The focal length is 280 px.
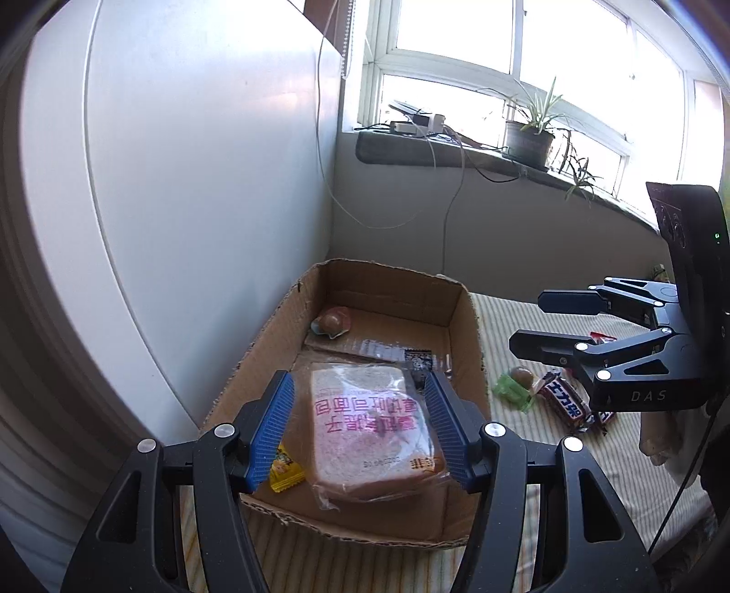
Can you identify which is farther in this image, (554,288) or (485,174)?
(554,288)

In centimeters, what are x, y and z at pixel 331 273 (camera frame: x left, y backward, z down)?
(3.3, -31.7, -3.4)

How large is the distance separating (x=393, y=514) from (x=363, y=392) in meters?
0.093

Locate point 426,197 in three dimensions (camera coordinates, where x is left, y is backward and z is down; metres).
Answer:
(-0.162, -0.634, -0.255)

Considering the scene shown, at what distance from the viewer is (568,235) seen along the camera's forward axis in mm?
613

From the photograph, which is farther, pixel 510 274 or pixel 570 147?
pixel 510 274

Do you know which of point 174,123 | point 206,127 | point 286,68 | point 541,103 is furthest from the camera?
point 541,103

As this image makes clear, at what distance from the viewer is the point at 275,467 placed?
0.533ft

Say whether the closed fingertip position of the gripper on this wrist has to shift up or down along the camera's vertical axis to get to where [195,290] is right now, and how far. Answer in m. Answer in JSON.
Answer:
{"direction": "up", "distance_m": 0.044}

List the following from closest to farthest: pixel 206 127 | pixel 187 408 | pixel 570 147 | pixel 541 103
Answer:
pixel 206 127 < pixel 187 408 < pixel 570 147 < pixel 541 103

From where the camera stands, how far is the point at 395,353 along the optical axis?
27.7 cm

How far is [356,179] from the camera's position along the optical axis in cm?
63.3

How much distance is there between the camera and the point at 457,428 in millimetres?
78

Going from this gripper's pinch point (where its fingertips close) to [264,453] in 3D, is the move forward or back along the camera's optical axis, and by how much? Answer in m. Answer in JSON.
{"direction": "back", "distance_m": 0.056}

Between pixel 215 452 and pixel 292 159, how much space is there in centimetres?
37.6

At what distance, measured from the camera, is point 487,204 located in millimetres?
615

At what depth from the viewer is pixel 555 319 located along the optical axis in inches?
14.10

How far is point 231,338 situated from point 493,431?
25.0cm

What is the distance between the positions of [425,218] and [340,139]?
0.941 ft

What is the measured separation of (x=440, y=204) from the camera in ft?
2.086

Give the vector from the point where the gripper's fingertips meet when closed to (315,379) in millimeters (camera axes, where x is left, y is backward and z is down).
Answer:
(33, -74, 23)

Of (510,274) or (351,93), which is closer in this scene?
(351,93)

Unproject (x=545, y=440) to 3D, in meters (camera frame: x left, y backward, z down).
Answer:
(-0.177, -0.201, 0.131)

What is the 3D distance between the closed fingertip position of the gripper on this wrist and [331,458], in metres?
0.063

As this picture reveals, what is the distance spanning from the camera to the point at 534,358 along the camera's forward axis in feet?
0.457

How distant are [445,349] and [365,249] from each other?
0.490 metres

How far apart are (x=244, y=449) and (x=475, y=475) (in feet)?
0.213
